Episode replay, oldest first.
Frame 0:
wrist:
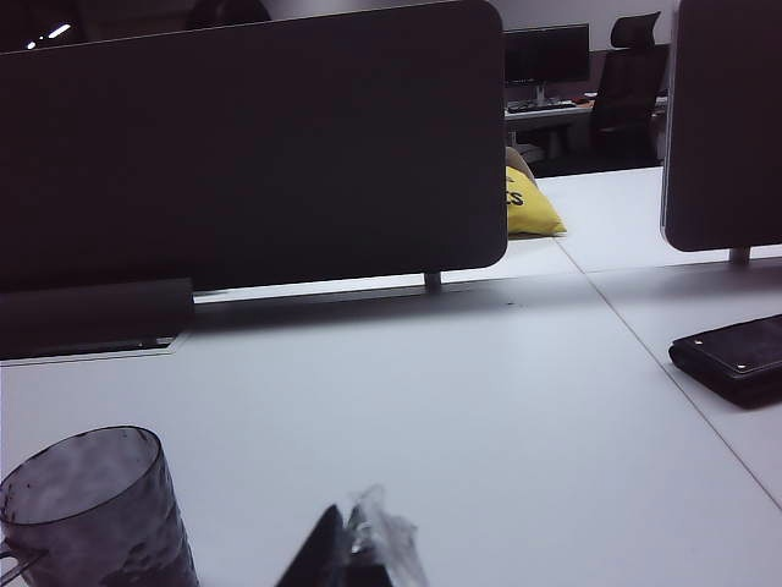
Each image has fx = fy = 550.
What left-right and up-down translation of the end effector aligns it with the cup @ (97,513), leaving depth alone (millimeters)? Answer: Left by 131 mm / down by 138 mm.
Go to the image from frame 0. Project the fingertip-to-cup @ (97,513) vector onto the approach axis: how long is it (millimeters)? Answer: 100 mm.
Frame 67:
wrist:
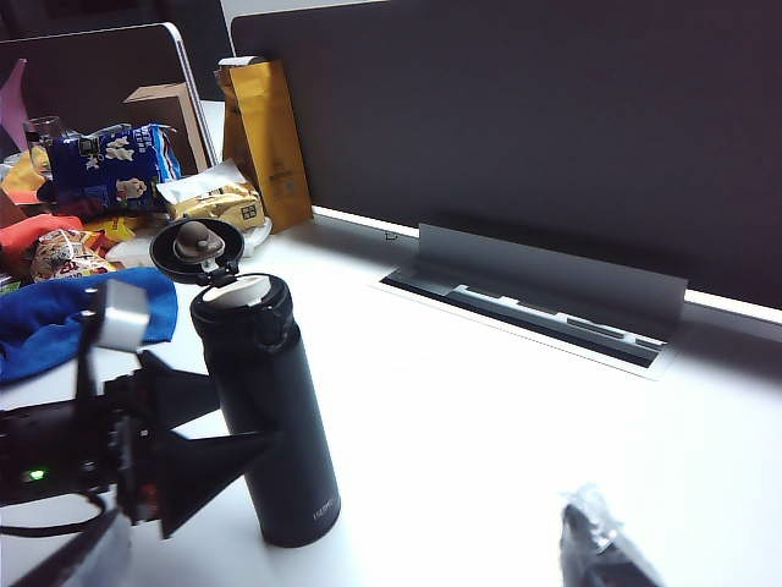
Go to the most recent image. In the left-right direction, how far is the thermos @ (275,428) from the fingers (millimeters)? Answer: Left by 74 mm.
